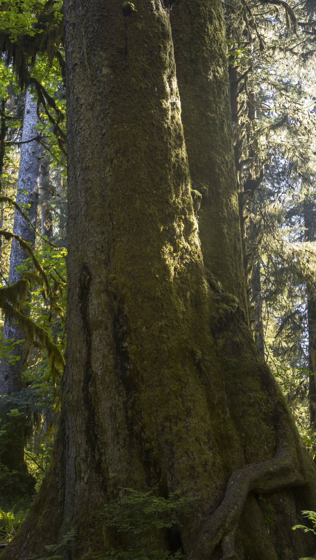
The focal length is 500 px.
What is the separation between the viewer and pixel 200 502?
3348mm

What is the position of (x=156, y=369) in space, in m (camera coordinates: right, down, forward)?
(-0.01, 0.66, 3.68)

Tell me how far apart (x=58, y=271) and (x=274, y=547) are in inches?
303

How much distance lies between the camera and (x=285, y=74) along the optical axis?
14696mm

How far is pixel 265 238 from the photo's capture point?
11.4m

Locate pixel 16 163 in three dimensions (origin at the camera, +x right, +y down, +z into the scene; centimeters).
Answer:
(-514, -424, 1805)

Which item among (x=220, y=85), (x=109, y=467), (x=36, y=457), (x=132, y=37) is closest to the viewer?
(x=109, y=467)

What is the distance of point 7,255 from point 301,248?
1080 cm

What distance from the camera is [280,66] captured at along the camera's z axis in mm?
13415

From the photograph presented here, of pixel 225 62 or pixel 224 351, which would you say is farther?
pixel 225 62

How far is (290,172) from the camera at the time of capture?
12.6m

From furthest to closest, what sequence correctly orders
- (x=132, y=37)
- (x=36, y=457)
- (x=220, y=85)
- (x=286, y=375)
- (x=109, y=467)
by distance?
(x=36, y=457) → (x=286, y=375) → (x=220, y=85) → (x=132, y=37) → (x=109, y=467)

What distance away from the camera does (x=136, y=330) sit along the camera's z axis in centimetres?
373

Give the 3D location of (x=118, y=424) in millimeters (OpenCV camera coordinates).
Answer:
(-284, 1045, 3607)

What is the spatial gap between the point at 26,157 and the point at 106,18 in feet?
28.7

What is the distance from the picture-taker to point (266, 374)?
159 inches

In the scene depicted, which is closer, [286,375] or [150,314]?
[150,314]

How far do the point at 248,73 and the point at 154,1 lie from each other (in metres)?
6.15

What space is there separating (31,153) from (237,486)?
426 inches

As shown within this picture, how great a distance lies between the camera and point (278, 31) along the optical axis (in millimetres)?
12910

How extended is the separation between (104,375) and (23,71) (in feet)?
20.6

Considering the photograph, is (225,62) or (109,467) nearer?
(109,467)

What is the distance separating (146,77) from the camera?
13.8ft
